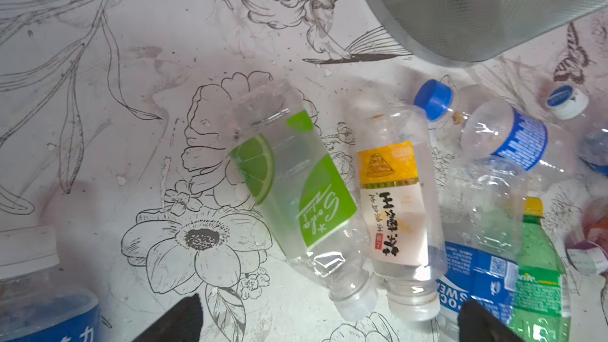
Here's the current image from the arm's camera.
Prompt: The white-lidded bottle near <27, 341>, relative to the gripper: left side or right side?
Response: Left.

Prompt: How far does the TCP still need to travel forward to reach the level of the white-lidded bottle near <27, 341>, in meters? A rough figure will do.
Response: 0.01 meters.

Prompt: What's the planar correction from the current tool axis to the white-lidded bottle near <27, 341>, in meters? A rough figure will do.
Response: 0.14 meters left and 0.03 meters down.

